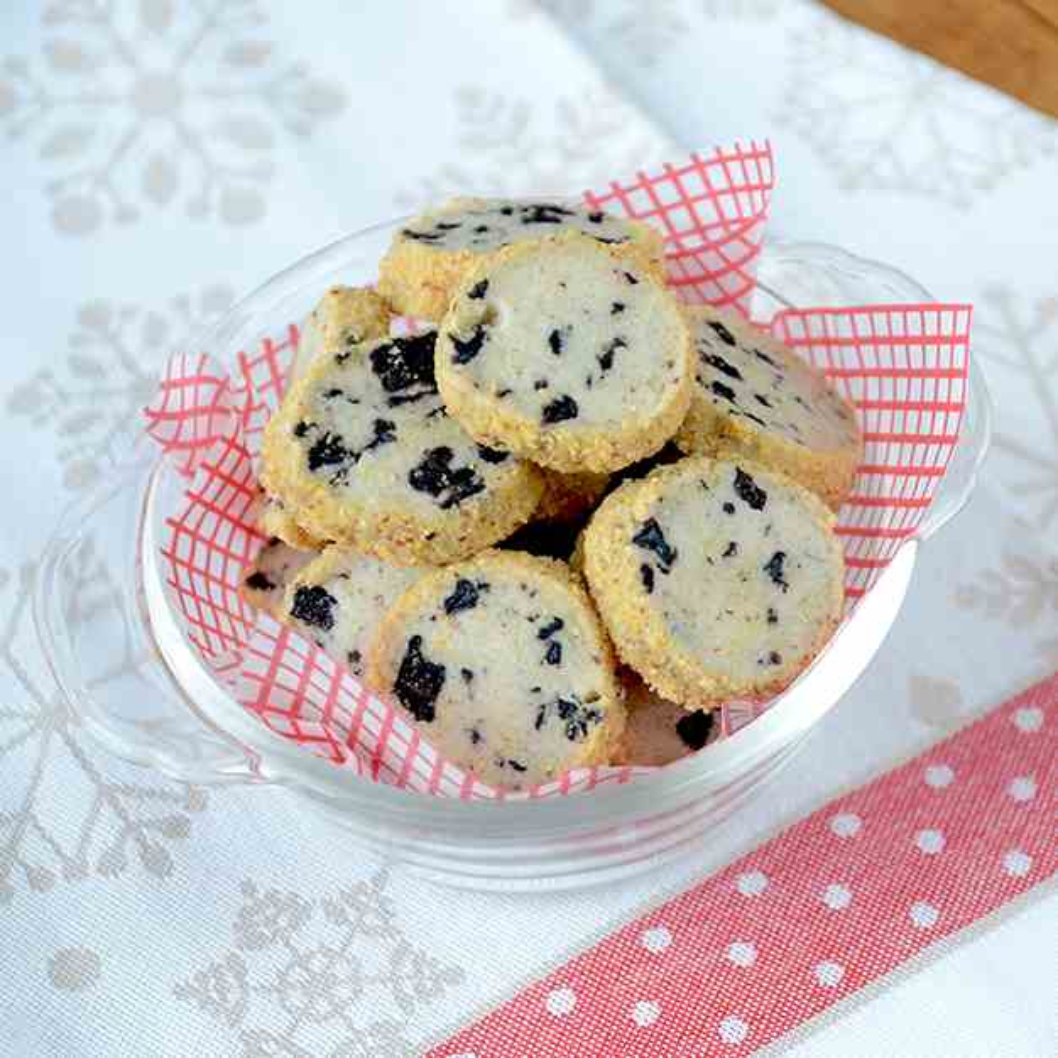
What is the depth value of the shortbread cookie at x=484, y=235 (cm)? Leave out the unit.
43.7
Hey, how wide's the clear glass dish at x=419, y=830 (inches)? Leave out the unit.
5.6
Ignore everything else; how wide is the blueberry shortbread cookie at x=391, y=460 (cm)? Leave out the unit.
4.4
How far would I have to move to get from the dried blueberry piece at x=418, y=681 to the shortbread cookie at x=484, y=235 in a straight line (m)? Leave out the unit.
0.083
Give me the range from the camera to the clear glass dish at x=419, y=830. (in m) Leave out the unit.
0.390
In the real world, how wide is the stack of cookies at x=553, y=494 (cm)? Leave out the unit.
9.9
